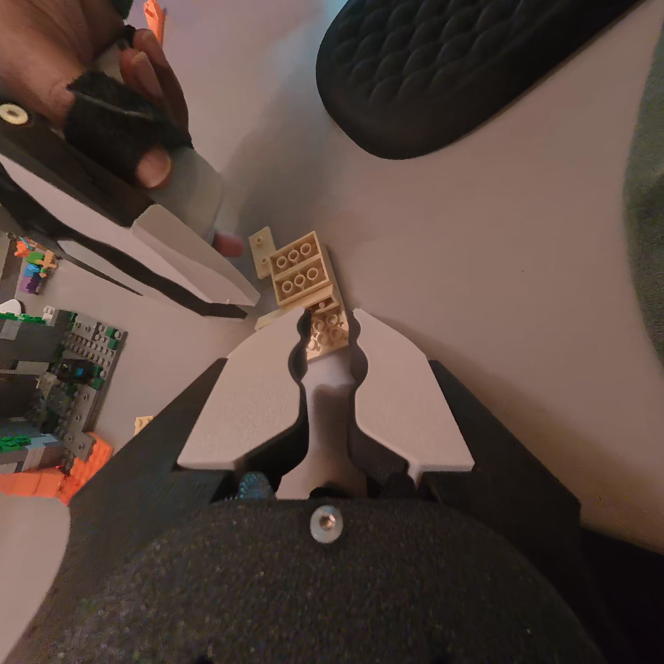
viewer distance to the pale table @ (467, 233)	13.5 centimetres.
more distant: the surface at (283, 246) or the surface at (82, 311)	The surface at (82, 311).
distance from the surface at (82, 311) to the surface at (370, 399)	30.0 centimetres.
